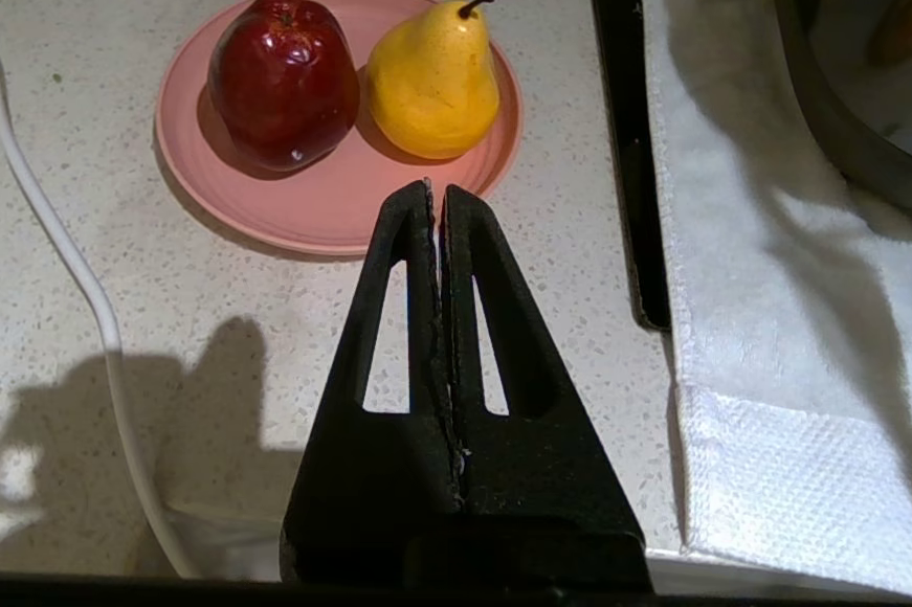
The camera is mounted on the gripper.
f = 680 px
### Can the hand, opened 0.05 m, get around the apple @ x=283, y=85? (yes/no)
no

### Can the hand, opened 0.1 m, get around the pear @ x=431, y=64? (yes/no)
yes

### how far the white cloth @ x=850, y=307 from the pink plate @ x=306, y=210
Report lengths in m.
0.266 m

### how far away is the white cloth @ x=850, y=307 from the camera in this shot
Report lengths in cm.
32.2 cm

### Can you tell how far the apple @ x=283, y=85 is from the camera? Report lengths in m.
0.308 m

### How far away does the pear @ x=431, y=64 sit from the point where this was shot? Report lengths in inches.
12.5 in

